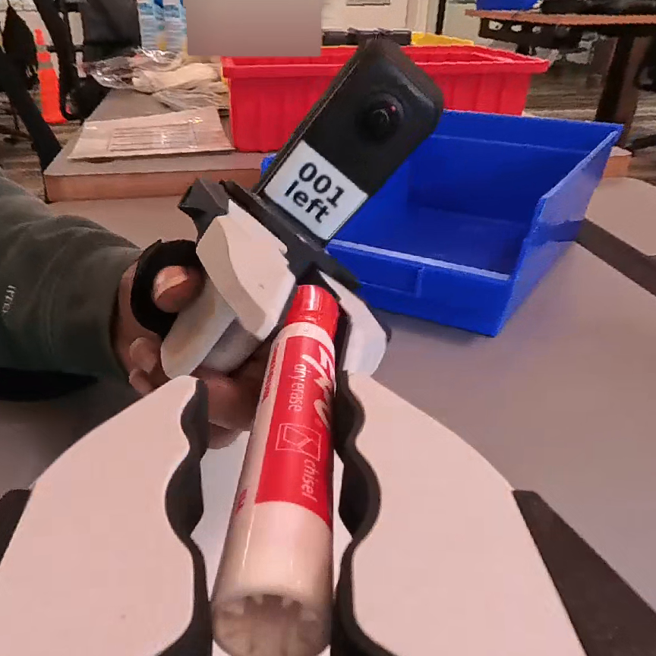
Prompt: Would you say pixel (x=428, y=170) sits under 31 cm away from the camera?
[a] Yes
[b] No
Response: [b]

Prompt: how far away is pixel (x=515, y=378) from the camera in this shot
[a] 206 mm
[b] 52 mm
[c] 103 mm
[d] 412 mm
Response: [d]

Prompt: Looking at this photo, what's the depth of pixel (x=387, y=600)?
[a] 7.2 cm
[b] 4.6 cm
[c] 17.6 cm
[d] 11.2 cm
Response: [a]

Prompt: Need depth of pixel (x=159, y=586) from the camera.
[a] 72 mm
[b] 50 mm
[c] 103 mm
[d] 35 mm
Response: [a]

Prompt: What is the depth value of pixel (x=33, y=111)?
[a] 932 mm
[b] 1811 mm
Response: [a]

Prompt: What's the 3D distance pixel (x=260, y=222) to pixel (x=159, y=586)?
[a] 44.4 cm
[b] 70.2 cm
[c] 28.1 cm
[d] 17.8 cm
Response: [d]

